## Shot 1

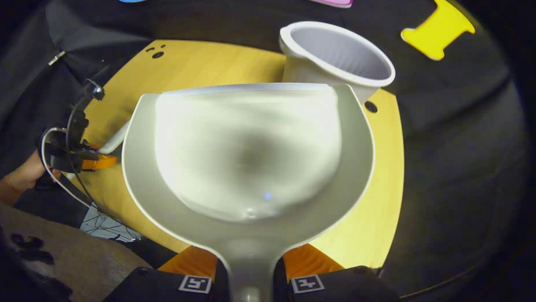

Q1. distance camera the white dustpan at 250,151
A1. 6.5 inches

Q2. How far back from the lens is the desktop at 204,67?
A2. 21.4 inches

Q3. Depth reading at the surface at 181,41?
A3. 24.6 inches

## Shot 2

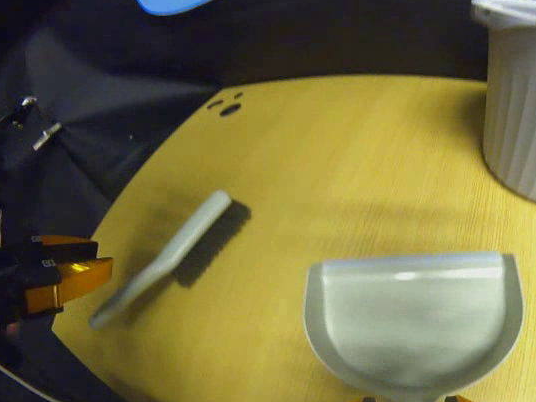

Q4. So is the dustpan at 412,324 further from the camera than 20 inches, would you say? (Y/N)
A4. N

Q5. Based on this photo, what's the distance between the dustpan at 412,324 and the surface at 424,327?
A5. 0.5 inches

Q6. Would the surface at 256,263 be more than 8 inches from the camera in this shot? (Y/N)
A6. Y

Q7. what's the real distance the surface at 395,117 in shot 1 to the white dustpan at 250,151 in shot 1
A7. 24.3 inches

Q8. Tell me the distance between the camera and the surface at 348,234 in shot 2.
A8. 13.8 inches

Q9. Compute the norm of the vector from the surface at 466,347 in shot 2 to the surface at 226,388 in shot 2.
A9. 9.7 inches

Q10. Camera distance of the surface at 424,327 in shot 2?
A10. 9.2 inches

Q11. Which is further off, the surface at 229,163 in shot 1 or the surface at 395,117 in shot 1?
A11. the surface at 395,117 in shot 1

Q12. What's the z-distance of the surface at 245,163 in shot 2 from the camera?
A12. 20.8 inches

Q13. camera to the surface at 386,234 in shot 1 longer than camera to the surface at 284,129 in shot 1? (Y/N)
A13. Y

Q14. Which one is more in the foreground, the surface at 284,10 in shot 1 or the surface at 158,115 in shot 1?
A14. the surface at 158,115 in shot 1

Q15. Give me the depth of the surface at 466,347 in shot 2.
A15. 8.0 inches

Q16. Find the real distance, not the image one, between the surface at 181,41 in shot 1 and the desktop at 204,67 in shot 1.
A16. 11.7 inches

